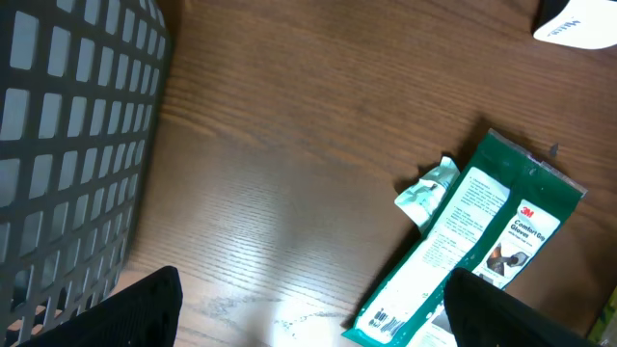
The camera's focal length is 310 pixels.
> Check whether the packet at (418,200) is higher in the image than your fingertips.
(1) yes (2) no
1
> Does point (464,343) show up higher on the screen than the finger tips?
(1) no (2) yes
1
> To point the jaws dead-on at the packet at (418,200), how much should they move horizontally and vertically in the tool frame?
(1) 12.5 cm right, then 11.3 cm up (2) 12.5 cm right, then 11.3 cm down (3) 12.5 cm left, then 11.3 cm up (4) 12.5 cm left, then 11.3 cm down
2
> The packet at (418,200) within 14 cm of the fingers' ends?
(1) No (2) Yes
1
